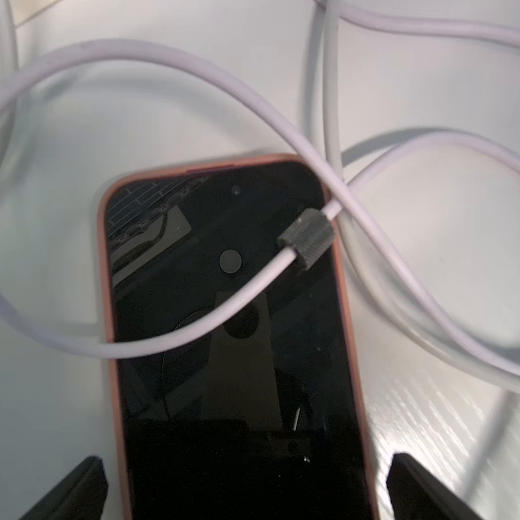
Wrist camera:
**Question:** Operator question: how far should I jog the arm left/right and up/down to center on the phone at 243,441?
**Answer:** left: 0.1cm, then up: 0.7cm

